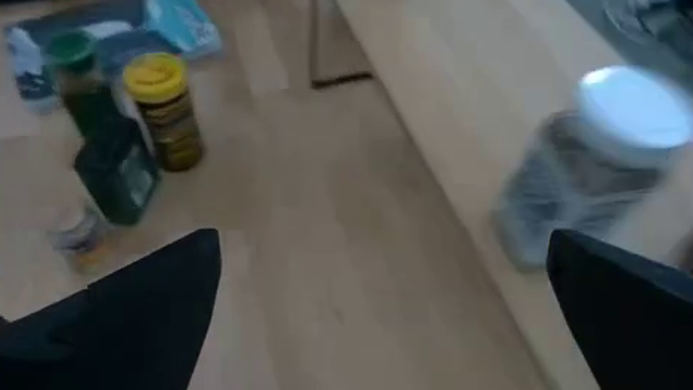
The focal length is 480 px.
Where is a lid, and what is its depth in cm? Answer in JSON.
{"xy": [639, 114], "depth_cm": 18.5}
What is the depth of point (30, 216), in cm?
42.3
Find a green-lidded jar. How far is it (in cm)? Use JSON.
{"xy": [84, 89], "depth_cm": 41.5}
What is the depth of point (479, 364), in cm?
37.4
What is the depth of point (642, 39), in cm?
192.6
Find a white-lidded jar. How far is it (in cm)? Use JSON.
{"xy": [596, 160], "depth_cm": 19.2}
